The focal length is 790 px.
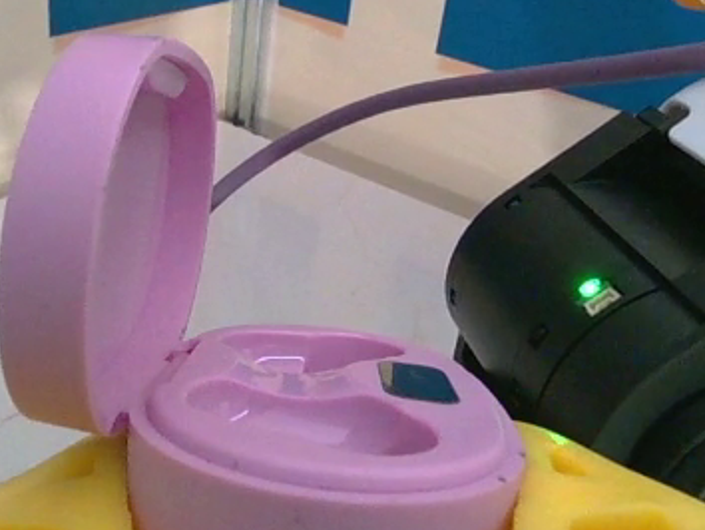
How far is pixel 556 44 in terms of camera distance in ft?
2.406

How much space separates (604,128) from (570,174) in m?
0.017

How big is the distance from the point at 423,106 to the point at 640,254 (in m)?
0.698

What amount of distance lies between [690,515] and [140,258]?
6.8cm

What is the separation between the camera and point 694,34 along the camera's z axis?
2.185 ft

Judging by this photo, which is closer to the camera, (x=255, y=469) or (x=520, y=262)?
(x=255, y=469)

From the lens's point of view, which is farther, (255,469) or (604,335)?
(604,335)

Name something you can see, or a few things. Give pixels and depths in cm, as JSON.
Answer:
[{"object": "pink charging case", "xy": [315, 459], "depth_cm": 6.7}]

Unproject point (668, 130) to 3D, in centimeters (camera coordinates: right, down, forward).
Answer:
(7.2, -3.1, 18.0)

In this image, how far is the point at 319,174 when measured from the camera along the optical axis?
0.812m

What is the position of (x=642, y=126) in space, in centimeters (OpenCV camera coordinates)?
(6.8, -3.3, 18.4)

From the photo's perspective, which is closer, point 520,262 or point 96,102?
point 96,102

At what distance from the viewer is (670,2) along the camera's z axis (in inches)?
26.21

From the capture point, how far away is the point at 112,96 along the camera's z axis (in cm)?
6.5

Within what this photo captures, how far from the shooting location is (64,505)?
7.3 centimetres

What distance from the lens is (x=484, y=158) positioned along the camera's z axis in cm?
82.7

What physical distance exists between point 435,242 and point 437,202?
124 millimetres

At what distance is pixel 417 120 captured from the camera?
848mm
